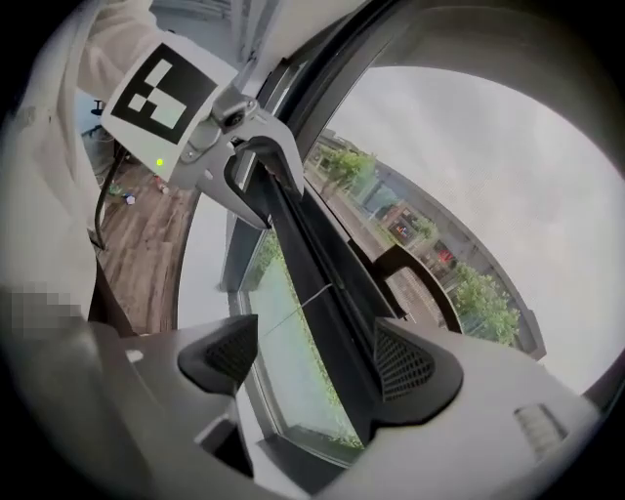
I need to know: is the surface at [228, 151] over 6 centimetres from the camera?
Yep
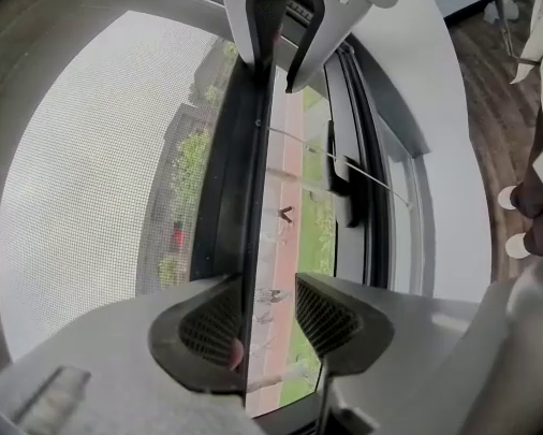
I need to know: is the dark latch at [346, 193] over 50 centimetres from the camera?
Nope
